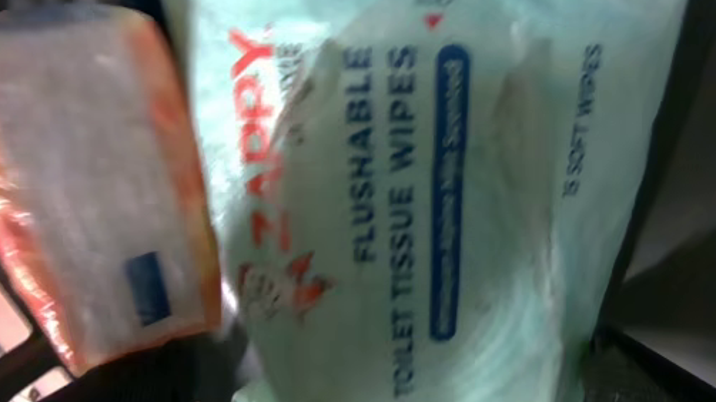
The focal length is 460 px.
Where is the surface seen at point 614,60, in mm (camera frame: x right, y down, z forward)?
(34, -19, 59)

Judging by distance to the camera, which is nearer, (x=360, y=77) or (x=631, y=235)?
(x=360, y=77)

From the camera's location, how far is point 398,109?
0.062 metres

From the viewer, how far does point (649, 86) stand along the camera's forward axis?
0.206ft

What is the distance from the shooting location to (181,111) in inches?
2.64

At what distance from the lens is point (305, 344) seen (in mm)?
80

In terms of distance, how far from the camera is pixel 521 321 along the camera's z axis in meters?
0.077

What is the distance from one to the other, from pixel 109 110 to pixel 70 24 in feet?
0.038

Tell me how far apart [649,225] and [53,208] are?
0.327 ft

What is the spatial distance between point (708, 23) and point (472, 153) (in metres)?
0.045

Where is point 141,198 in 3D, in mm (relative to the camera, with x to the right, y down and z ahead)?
(-31, 0, 68)

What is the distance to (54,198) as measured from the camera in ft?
0.209

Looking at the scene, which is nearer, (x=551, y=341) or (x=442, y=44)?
(x=442, y=44)

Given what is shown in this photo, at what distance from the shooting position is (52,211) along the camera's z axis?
6.4 centimetres

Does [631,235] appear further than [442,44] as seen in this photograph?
Yes

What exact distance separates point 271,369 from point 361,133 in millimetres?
46

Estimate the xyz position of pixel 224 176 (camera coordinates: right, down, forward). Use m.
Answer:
(-0.020, -0.004, 0.070)

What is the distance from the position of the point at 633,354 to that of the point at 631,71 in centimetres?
4.9

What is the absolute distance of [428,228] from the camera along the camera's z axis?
0.070 metres

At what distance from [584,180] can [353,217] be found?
3.5cm

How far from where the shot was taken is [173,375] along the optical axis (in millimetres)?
92
